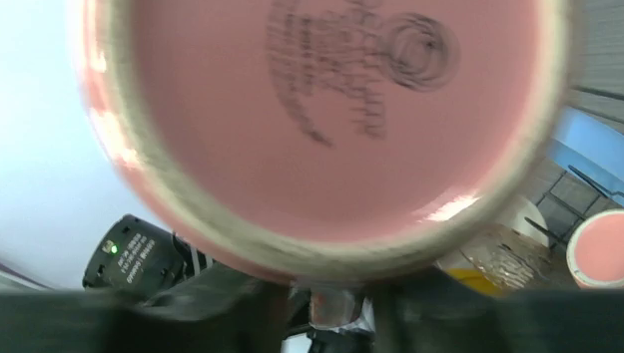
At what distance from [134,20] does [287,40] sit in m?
0.030

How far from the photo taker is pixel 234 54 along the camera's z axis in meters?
0.091

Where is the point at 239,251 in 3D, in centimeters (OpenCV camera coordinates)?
(-1.4, 1.5, 8.6)

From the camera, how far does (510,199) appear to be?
9.5 centimetres

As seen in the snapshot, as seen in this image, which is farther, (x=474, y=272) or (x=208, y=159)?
(x=474, y=272)

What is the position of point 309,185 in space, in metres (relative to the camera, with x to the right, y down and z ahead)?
(-0.001, 0.002, 0.092)

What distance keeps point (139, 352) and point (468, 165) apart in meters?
0.079

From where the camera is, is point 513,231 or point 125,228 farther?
point 513,231

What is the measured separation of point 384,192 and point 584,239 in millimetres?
264

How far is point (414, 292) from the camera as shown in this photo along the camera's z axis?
0.259ft

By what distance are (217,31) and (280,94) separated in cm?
1.8

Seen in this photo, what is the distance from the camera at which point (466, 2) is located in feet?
0.318

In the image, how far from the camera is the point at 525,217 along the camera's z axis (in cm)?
42.2

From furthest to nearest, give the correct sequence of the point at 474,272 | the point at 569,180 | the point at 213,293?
the point at 569,180, the point at 474,272, the point at 213,293

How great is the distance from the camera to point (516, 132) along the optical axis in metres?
0.096

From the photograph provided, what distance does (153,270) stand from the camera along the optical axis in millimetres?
285

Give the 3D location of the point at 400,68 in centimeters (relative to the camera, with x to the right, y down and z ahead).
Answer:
(2.0, -2.4, 9.6)

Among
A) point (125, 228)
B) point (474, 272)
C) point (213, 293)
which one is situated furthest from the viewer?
point (474, 272)

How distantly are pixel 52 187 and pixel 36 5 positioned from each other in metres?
0.272

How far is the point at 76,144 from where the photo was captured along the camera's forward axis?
689 mm

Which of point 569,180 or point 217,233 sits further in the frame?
point 569,180

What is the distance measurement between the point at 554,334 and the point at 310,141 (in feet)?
0.221

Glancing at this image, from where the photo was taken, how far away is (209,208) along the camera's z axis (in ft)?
0.283
